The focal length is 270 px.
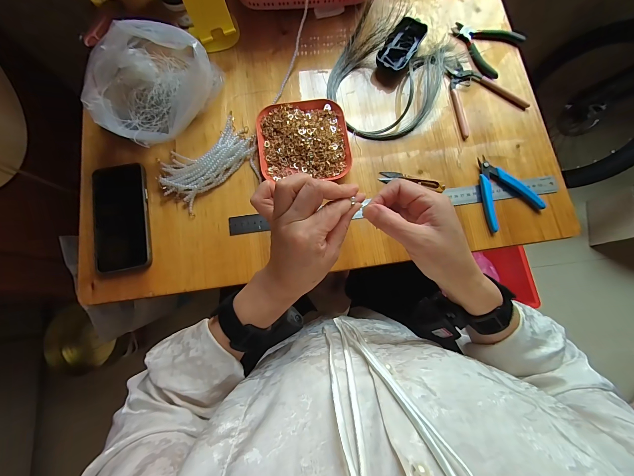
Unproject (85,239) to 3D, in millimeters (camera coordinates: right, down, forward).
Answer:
(-350, 3, 414)

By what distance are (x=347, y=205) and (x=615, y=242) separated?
1.449m

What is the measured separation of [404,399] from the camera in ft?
0.664

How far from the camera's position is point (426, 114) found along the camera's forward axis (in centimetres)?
46.9

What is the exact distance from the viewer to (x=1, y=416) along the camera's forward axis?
0.858m

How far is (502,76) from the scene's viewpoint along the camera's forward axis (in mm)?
490

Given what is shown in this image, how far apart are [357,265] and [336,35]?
1.390 feet

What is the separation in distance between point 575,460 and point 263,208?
28.5cm

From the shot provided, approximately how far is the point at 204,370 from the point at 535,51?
148.9 cm

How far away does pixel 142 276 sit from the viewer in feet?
1.321

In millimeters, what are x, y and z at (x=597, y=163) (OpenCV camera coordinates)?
(985, -262, 962)

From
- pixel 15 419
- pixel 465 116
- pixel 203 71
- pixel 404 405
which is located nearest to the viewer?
pixel 404 405

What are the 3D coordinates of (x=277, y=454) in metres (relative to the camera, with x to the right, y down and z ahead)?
(-0.025, 0.139, 0.175)

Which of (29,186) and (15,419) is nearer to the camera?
(29,186)

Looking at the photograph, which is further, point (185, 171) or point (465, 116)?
point (465, 116)

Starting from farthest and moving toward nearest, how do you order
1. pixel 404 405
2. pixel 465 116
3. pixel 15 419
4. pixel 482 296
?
pixel 15 419
pixel 465 116
pixel 482 296
pixel 404 405

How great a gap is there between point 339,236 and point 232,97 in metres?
0.355

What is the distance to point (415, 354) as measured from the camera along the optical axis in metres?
0.253

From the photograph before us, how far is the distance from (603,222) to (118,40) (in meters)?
1.633

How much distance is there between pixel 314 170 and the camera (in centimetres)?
43.3

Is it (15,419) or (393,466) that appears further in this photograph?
(15,419)

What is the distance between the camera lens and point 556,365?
0.992 feet

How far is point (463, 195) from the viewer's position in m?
0.438
